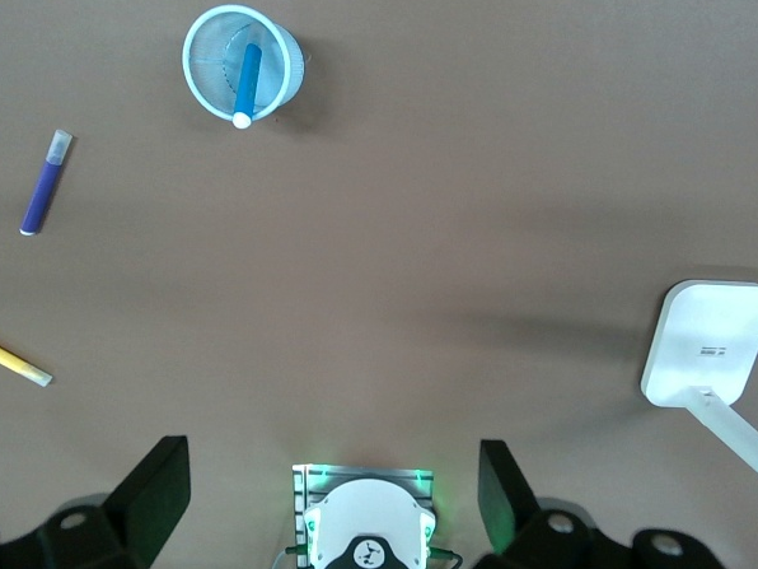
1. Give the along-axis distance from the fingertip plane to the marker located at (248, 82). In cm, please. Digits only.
28.2
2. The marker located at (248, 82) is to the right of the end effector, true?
No
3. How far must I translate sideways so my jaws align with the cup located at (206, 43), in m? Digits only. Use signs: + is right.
-0.132
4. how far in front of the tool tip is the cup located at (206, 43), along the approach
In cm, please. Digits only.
29.6
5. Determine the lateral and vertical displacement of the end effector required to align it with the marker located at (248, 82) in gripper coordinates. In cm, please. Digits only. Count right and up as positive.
(-9.2, 19.0)
